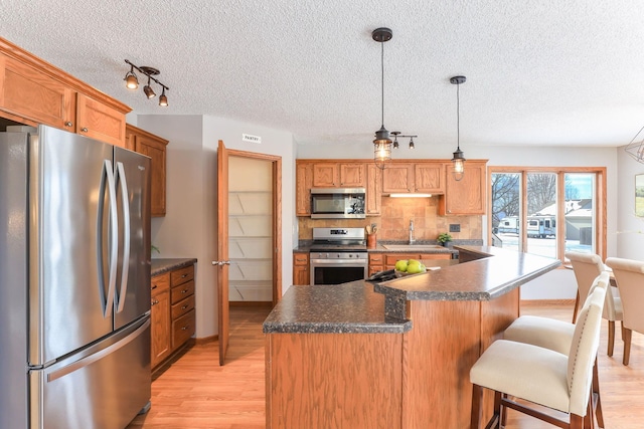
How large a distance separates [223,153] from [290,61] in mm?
1164

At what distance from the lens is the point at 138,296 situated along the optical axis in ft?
6.98

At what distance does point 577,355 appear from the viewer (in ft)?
4.46

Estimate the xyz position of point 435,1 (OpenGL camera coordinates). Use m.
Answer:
(0.56, 1.06, -1.63)

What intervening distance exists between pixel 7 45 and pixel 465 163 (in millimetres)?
4777

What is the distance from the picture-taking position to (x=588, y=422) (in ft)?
5.41

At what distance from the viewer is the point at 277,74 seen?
2523 mm

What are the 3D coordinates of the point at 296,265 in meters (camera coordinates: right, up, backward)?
(-0.35, -0.70, -4.45)

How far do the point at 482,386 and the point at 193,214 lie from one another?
9.87 ft

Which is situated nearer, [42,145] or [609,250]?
[42,145]

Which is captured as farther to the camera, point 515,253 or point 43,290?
point 515,253

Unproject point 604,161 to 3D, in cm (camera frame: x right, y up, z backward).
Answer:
(432, 82, -502)

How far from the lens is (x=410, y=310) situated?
146cm

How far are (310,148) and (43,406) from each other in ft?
13.7

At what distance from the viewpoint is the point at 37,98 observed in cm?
177

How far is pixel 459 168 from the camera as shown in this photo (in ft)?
8.81

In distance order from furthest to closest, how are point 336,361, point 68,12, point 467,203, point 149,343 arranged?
point 467,203, point 149,343, point 68,12, point 336,361

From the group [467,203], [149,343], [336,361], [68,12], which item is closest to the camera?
[336,361]

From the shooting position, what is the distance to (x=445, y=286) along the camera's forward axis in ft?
4.76

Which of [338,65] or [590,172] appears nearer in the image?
[338,65]

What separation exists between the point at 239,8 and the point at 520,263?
2259 millimetres

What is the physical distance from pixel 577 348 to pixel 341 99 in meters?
2.51

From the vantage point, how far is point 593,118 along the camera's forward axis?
139 inches
